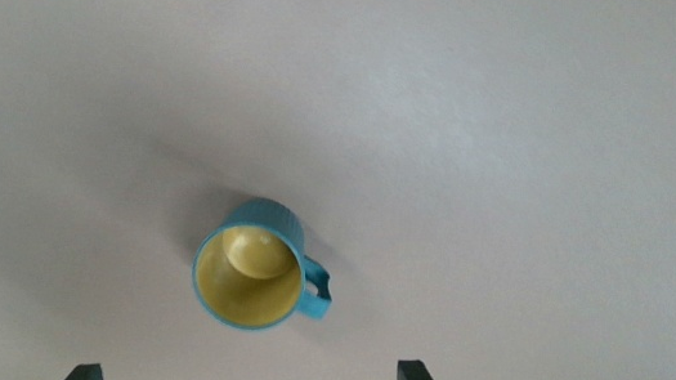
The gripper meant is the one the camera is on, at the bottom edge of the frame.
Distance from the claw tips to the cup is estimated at 26.9 centimeters.
